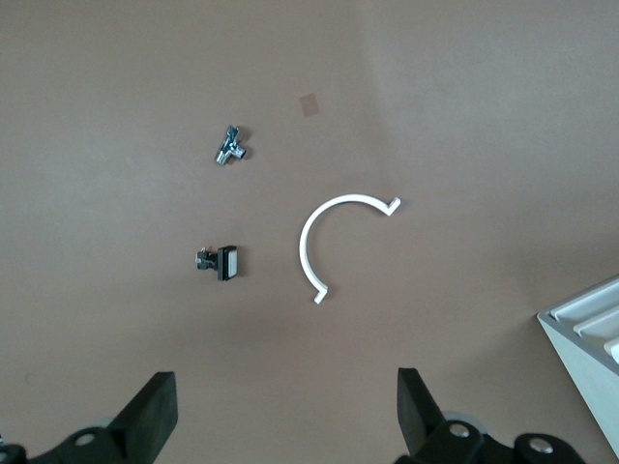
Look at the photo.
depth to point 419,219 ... 22.0 inches
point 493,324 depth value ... 22.6 inches
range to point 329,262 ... 22.9 inches
